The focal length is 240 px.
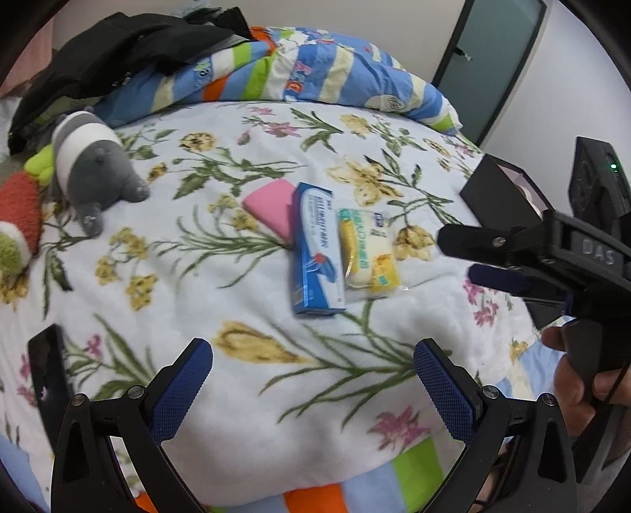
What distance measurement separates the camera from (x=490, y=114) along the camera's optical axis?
129.7cm

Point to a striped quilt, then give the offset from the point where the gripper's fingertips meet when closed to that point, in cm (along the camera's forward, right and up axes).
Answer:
[315, 75], offset (34.7, 0.4, 53.4)

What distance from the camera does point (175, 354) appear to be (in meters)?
0.18

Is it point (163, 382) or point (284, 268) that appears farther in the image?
point (284, 268)

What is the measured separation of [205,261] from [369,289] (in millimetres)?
171

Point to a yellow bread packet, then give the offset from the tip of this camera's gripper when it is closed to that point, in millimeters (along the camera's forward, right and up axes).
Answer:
[369, 248], offset (130, 61, 58)

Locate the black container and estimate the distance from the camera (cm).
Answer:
(501,197), 33.0 cm

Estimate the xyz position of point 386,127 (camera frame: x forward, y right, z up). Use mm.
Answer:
(534, 188, 368)

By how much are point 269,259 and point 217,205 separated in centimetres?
10.7

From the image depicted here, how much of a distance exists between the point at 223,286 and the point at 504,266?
0.740 ft

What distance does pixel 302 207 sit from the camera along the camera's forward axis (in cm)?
24.1

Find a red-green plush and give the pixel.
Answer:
(15,233)

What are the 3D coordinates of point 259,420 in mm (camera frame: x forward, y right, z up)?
(166, -44, -121)

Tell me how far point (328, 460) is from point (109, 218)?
1.230 feet

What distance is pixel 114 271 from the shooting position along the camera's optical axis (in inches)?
7.87

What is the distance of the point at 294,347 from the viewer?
20.8 cm

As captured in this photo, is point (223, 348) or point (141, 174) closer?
point (223, 348)

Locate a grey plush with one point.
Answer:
(91, 165)

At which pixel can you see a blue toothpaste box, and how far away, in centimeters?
[315,253], 22.6 centimeters

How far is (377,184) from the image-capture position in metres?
0.37

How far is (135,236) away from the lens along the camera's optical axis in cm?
22.9

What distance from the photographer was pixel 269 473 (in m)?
0.14

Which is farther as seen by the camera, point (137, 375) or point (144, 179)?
point (144, 179)
